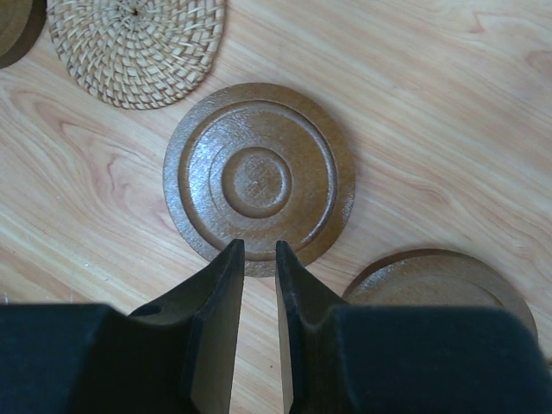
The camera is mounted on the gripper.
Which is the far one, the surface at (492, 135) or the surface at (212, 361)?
surface at (492, 135)
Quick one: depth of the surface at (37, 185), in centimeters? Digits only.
22.4
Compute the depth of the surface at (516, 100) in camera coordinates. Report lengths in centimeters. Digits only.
16.8
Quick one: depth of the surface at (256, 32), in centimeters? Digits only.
18.2
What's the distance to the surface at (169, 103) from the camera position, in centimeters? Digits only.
19.5
